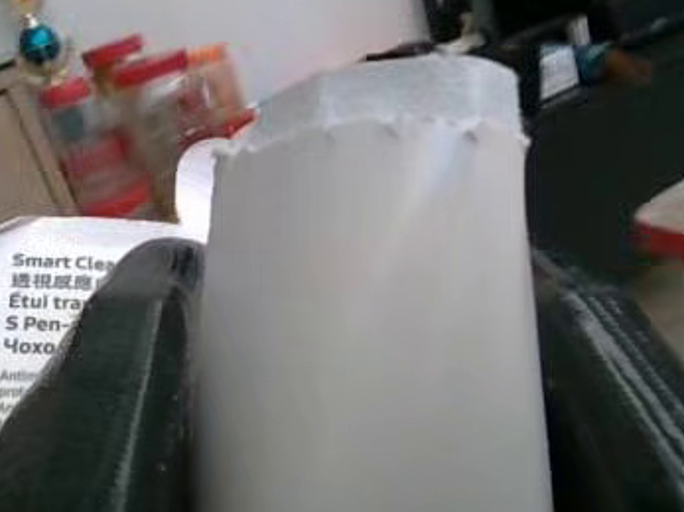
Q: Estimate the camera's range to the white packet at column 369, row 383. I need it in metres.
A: The depth is 0.064 metres.
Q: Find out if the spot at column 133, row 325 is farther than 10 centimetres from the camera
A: Nope.
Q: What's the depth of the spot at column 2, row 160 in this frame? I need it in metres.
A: That's 0.737 metres.
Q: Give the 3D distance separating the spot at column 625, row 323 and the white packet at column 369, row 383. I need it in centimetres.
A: It's about 2.5 centimetres.
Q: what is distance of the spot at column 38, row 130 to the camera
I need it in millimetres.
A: Maybe 743 millimetres.
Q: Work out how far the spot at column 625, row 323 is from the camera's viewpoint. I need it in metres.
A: Maybe 0.073 metres.
